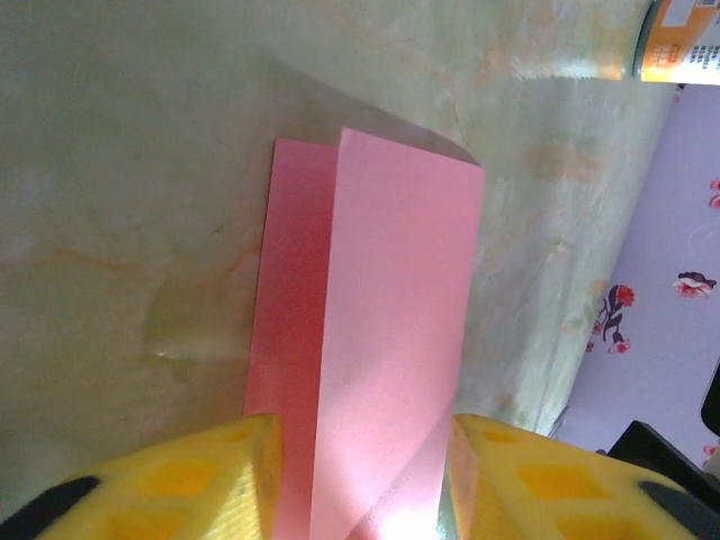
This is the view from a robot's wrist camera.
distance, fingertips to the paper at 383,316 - 2 cm
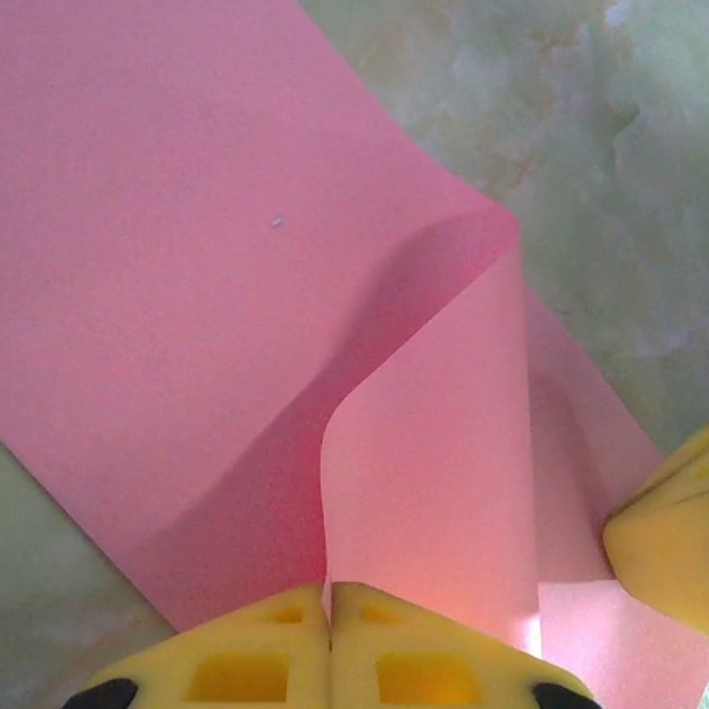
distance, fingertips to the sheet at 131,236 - 6 cm
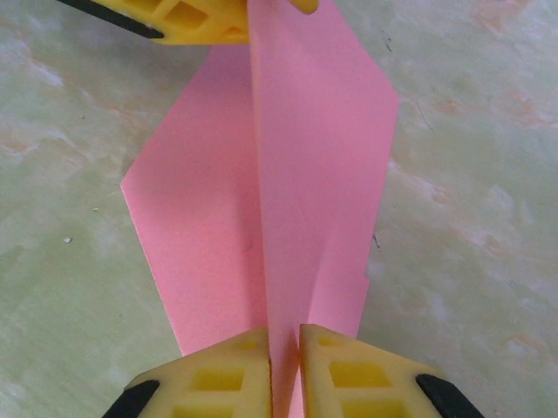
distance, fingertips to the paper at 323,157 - 8 cm
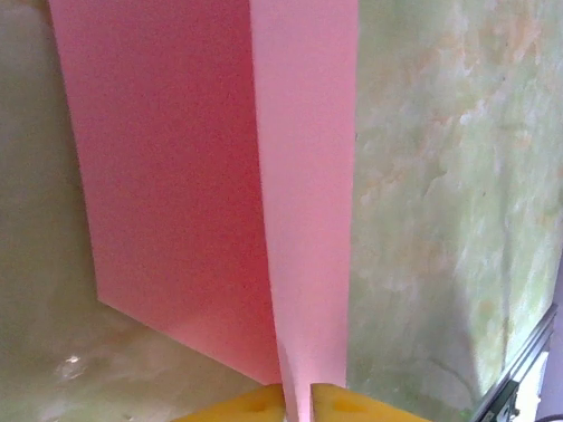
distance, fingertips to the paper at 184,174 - 5 cm
